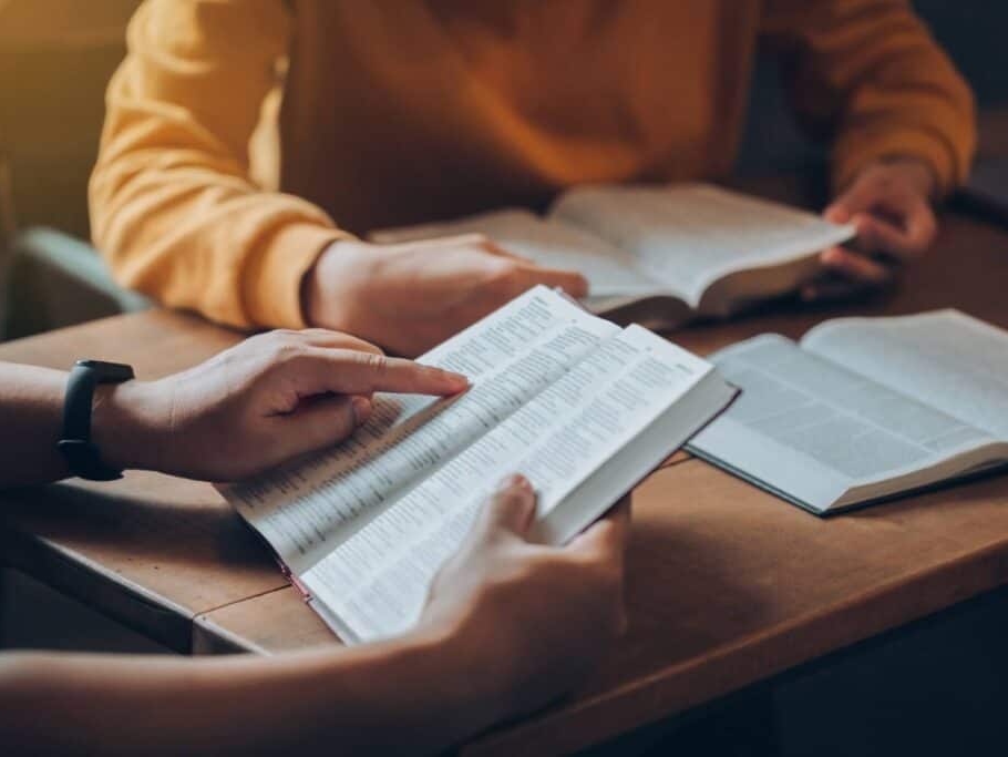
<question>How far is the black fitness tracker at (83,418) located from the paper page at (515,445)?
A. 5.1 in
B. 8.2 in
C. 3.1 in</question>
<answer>B</answer>
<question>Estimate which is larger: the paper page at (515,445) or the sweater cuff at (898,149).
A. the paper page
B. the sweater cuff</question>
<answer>A</answer>
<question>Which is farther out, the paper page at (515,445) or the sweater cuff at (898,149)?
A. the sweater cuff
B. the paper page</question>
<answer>A</answer>
